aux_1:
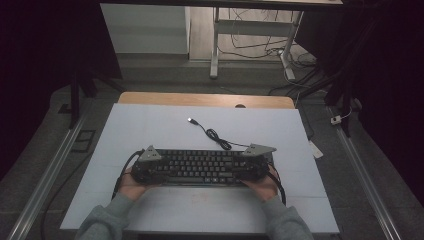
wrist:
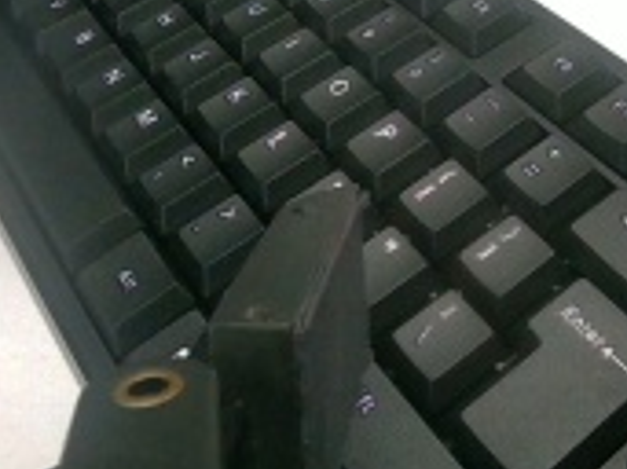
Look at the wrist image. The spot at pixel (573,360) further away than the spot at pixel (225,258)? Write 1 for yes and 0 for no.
0
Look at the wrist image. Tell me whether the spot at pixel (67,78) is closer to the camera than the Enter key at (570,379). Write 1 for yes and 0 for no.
0
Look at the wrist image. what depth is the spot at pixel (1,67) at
Approximately 214 millimetres.
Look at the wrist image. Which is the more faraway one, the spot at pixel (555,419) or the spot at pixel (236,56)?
The spot at pixel (236,56).
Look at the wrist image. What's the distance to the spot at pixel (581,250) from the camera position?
Approximately 140 millimetres.
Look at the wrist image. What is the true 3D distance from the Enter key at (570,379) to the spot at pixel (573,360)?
Approximately 3 millimetres.
